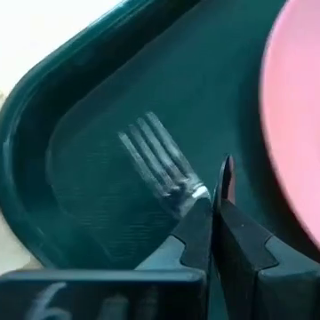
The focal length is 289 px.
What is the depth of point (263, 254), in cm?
6.5
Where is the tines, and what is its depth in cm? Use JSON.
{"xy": [155, 161], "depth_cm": 17.7}
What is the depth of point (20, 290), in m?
0.035
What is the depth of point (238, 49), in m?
0.202
